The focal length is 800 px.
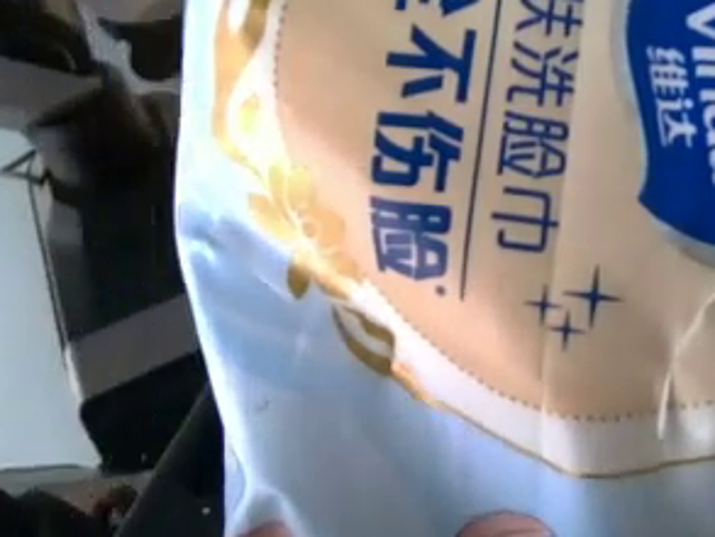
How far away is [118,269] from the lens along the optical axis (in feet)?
1.936

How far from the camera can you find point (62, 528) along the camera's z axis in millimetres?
415

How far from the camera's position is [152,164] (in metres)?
0.624

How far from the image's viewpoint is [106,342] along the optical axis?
56.7 centimetres

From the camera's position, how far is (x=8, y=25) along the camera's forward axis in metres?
0.535

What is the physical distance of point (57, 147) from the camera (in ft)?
1.989
